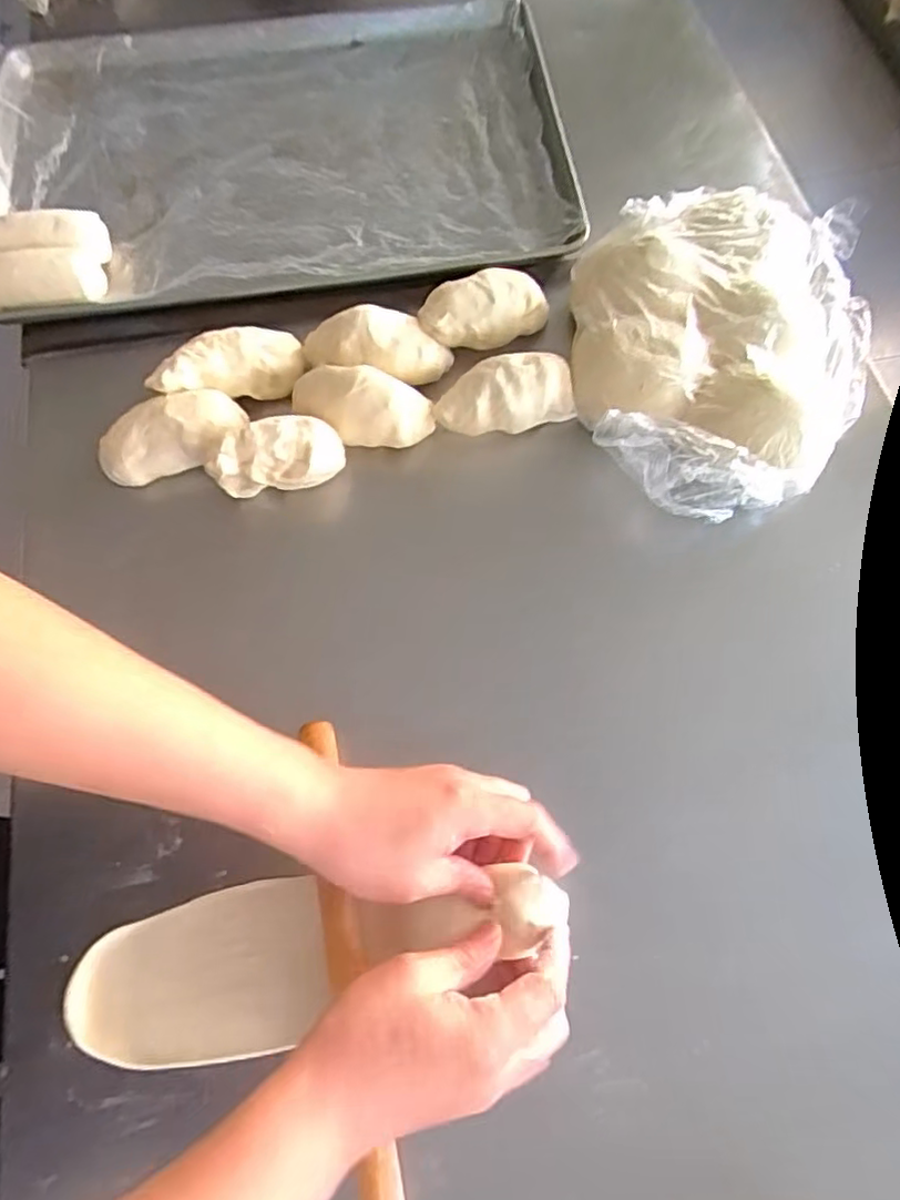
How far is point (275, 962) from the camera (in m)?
0.413
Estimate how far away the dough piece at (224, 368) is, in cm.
58.5
